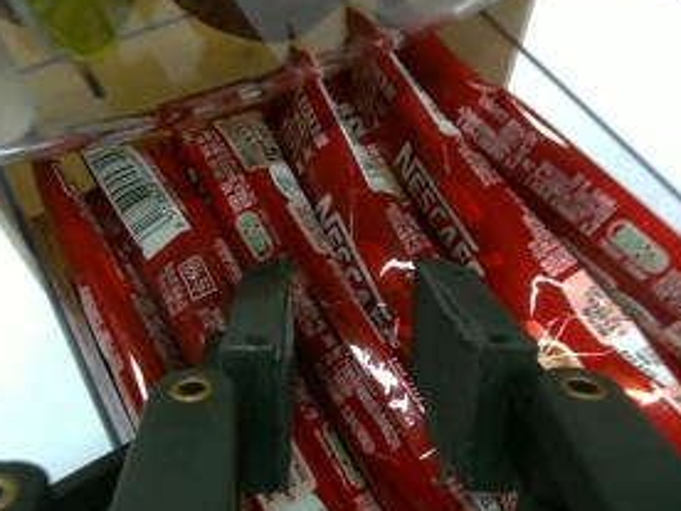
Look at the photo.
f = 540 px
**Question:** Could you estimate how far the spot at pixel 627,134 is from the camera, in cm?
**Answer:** 24.3 cm from the camera.

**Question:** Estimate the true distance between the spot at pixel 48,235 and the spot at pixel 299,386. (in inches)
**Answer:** Somewhere around 2.4 in.

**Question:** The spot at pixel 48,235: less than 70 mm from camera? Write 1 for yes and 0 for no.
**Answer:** 0

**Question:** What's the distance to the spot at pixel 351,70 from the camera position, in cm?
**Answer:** It's 14.7 cm away.

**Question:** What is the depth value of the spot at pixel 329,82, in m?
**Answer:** 0.149 m, roughly.

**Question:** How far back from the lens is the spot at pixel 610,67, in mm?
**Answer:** The camera is 274 mm from the spot at pixel 610,67.

